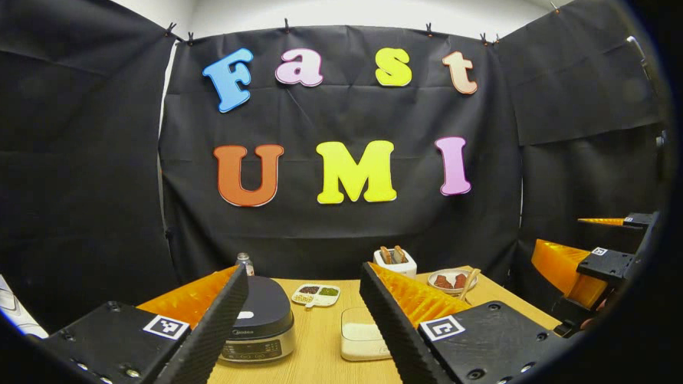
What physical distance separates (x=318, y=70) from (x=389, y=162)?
1.933 feet

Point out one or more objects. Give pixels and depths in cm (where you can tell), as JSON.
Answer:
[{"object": "divided condiment dish", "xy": [317, 295], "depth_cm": 79.4}, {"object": "white chopstick holder", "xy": [395, 260], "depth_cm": 74.5}, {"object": "small bottle", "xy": [244, 260]}, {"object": "dark-lidded rice cooker", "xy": [257, 320]}]

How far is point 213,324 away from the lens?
8.4cm

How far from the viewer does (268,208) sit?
1.010m

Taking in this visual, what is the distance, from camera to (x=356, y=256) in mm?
1024

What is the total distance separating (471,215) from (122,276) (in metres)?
1.519

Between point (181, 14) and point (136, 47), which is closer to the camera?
point (136, 47)

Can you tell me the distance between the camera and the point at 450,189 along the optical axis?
98.4cm

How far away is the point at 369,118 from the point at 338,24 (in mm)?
697

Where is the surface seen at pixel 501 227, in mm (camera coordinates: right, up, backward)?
(722, -203, -920)

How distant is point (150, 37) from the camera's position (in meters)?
0.675

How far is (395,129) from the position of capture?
103.4 cm

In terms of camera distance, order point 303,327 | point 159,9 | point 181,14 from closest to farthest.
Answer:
point 303,327
point 159,9
point 181,14

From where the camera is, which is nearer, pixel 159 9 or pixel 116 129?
pixel 116 129

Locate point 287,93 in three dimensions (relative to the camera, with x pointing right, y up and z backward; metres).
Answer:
(-0.238, 0.507, -1.004)

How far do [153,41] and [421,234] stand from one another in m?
1.653

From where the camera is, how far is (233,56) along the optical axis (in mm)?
956

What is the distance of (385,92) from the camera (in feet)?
3.344
